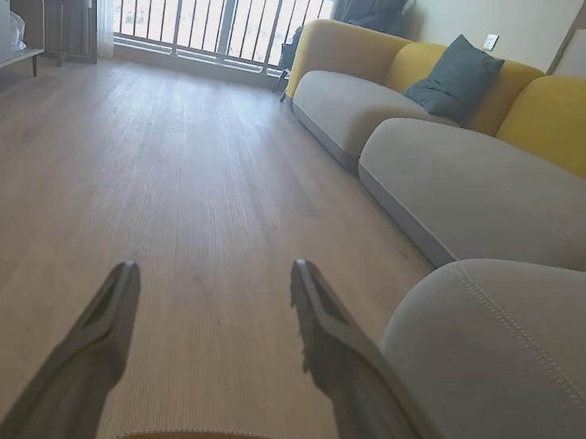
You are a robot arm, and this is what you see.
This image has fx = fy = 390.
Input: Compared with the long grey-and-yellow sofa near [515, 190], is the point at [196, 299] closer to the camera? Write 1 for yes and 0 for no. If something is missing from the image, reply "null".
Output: 1
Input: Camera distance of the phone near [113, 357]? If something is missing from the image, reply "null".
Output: null
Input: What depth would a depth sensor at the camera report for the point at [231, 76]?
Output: ~3.26 m.
